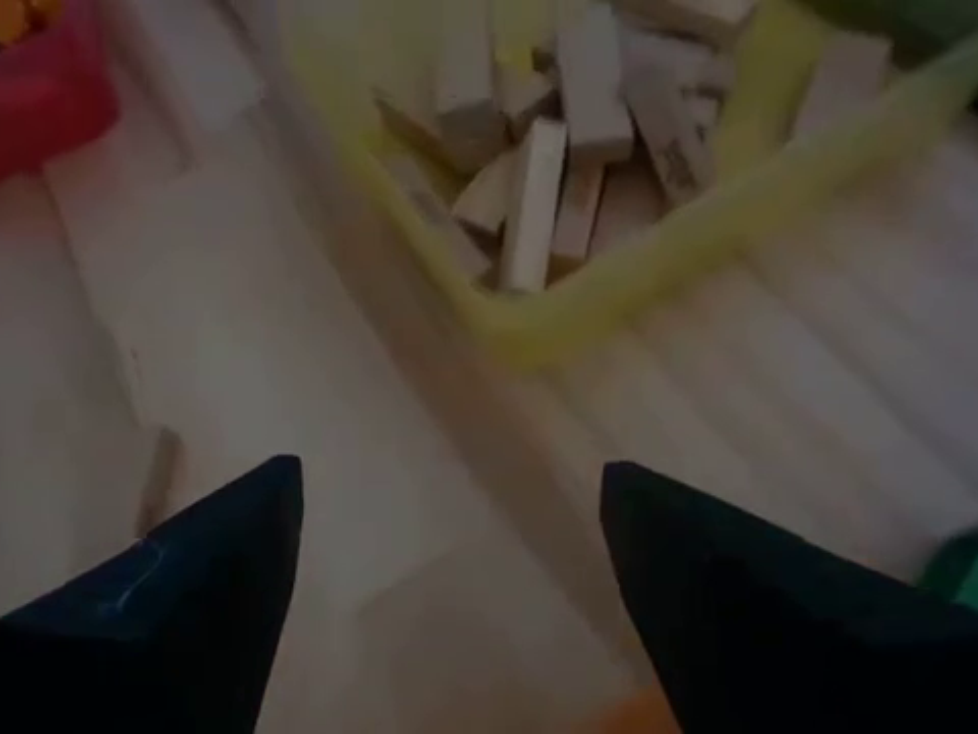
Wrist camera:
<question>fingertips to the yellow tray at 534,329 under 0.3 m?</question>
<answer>yes</answer>
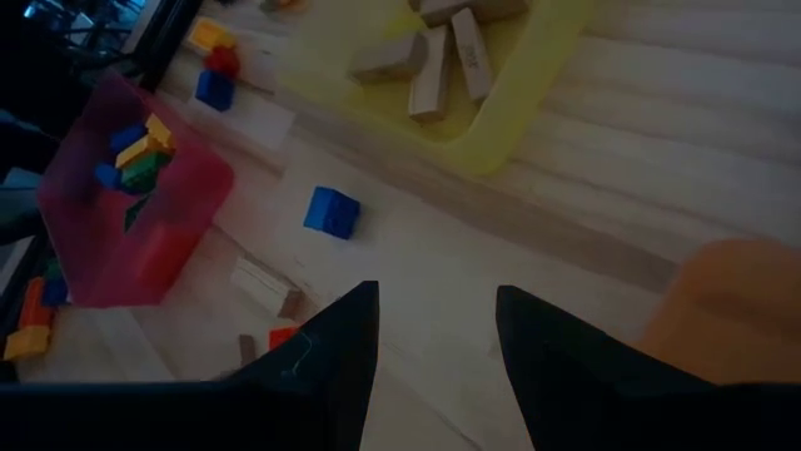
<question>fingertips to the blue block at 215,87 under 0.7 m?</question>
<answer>yes</answer>
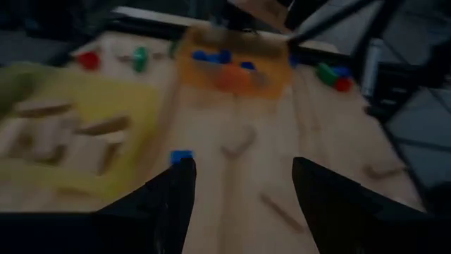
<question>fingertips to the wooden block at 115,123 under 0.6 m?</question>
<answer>yes</answer>
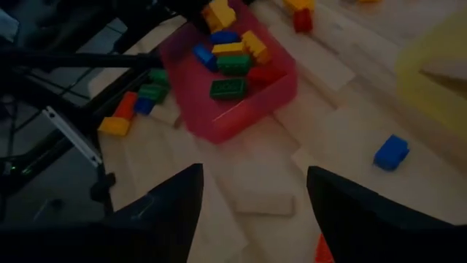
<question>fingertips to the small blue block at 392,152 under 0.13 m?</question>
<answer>no</answer>
